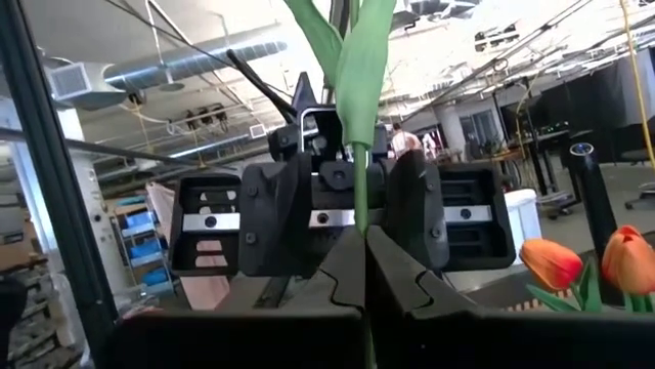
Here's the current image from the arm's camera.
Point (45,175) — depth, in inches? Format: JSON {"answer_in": 18.1}
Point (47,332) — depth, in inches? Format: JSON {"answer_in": 130.0}
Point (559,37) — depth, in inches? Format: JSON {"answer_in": 176.9}
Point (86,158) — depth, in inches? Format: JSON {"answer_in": 149.8}
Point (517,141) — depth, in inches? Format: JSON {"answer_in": 175.8}
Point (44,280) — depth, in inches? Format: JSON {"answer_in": 131.9}
